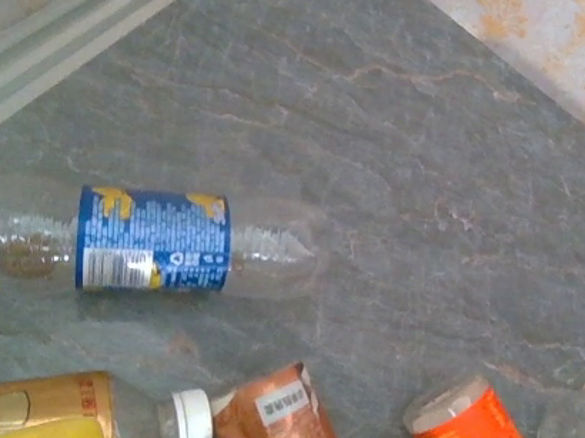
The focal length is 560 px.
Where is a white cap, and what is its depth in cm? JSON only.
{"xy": [194, 411], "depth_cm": 27.7}
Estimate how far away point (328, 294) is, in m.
0.39
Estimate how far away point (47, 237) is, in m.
0.28
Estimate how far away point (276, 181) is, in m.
0.41
